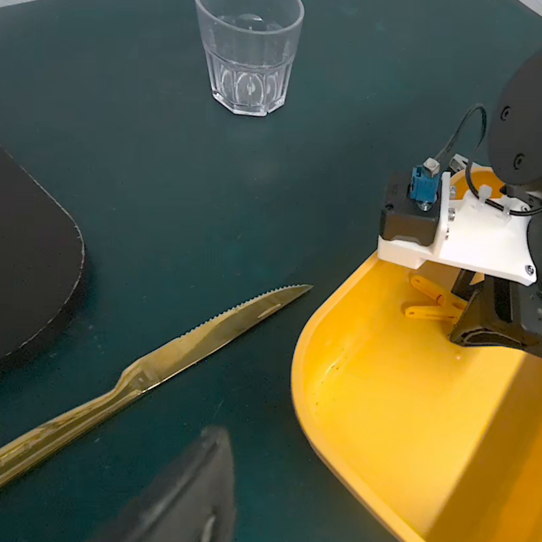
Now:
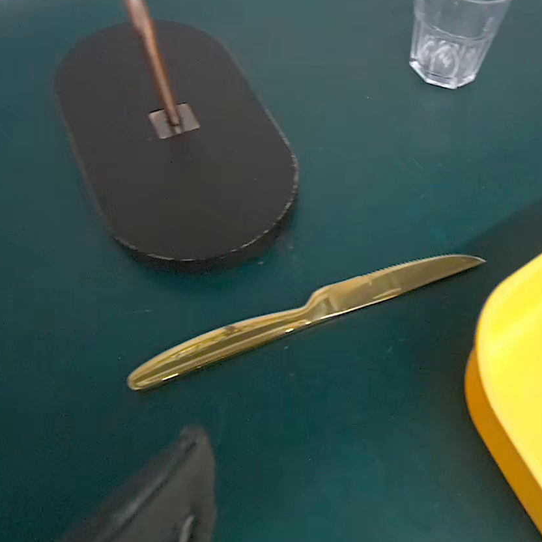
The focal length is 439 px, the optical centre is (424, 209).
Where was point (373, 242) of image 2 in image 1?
[190, 297]
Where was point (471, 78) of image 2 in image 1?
[281, 102]
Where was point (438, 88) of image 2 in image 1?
[247, 117]
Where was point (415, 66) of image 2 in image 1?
[218, 98]
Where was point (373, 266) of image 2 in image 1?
[192, 323]
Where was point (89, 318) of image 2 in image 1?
out of view
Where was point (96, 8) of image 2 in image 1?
out of view
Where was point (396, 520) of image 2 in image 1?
out of view
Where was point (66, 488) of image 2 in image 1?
out of view
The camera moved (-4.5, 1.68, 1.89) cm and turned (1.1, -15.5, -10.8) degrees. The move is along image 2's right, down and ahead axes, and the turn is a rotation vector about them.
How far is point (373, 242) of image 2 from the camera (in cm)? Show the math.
In image 1: (190, 297)
Lens distortion: small, but non-square pixels can throw off triangulation
Estimated depth ≈ 29.9 cm
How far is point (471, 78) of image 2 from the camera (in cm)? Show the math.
In image 1: (281, 102)
Lens distortion: small, but non-square pixels can throw off triangulation
Estimated depth ≈ 40.6 cm
